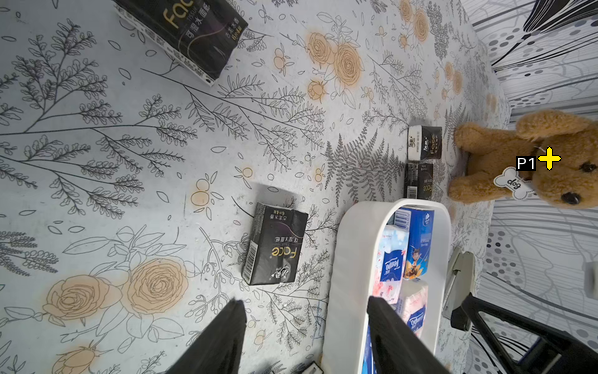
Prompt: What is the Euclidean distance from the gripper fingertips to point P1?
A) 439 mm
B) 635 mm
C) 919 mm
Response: A

